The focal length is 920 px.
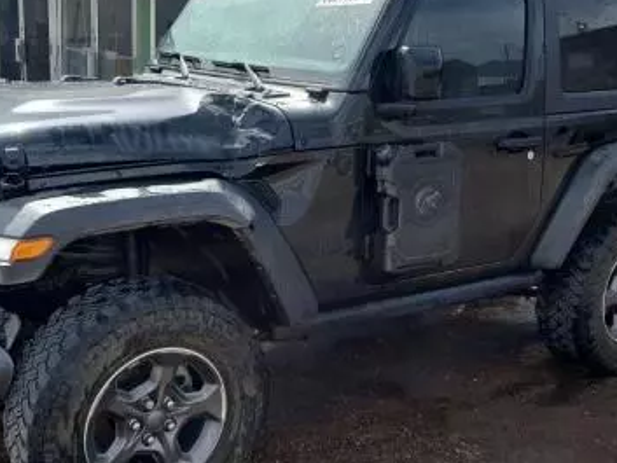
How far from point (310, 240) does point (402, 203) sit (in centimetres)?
42

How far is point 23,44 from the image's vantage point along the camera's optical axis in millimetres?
12516

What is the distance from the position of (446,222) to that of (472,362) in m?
1.29

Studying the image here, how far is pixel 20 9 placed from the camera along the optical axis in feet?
41.1

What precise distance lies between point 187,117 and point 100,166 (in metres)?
0.38

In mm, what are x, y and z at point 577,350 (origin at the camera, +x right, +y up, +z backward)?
(1296, -572, -4510)

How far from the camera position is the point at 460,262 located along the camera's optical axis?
3.99m

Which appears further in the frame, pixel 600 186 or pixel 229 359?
pixel 600 186

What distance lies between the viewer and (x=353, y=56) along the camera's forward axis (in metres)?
3.55

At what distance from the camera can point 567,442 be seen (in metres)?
3.92

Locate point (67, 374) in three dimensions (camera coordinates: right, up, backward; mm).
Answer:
(-745, -442, -2805)

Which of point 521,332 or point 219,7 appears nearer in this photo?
point 219,7

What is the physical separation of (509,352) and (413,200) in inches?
66.3

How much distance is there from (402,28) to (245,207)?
1068mm

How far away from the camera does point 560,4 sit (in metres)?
4.18

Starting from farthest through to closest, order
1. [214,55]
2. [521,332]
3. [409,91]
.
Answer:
[521,332] > [214,55] > [409,91]

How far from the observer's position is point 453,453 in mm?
3794

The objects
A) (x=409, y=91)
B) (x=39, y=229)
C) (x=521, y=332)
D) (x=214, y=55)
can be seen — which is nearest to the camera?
(x=39, y=229)

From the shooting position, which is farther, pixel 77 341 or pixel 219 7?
pixel 219 7

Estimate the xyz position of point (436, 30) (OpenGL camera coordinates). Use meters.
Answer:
(0.52, 0.83, -3.78)

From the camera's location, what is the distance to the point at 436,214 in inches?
147

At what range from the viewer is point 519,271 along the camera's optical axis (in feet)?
14.1

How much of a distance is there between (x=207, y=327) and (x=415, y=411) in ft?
4.83
